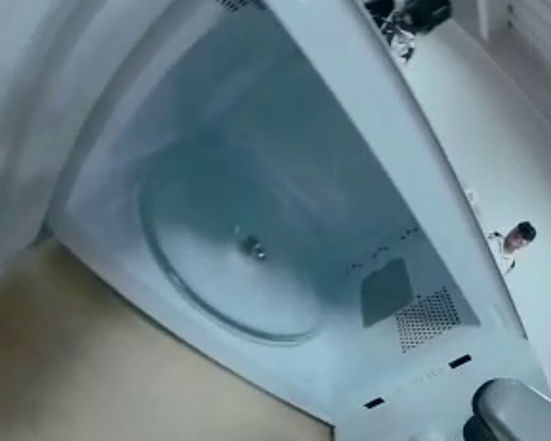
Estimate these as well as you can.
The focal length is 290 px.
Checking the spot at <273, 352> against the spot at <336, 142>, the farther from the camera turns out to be the spot at <336, 142>.
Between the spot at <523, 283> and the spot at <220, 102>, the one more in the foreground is the spot at <220, 102>.
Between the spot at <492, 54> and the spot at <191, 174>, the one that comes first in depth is the spot at <191, 174>.
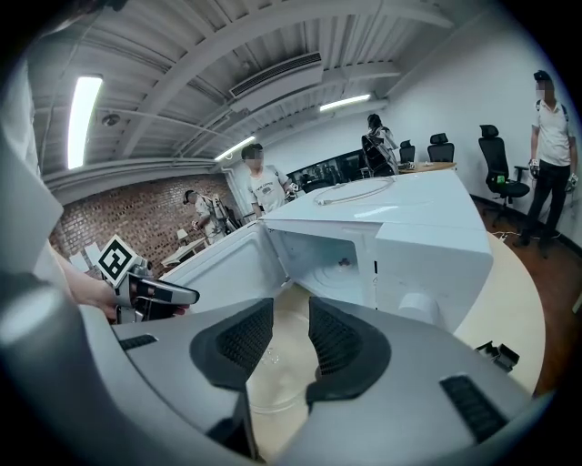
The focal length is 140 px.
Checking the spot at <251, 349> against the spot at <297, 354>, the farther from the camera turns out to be the spot at <297, 354>.
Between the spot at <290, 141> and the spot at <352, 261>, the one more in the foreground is the spot at <352, 261>.
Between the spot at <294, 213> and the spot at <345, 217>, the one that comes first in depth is the spot at <345, 217>.
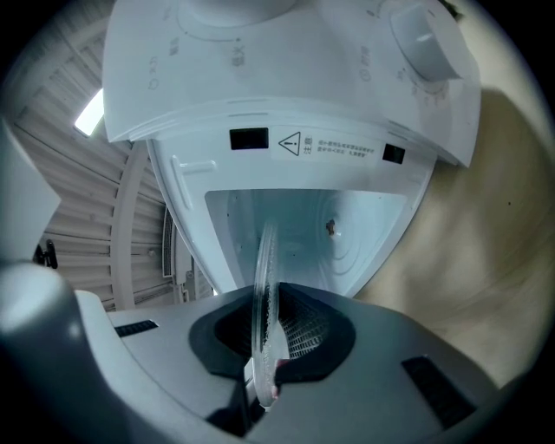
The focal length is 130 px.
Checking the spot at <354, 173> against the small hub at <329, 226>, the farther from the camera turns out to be the small hub at <329, 226>.
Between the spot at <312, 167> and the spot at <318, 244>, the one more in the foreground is the spot at <312, 167>.
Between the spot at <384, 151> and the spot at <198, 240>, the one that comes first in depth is the spot at <384, 151>.
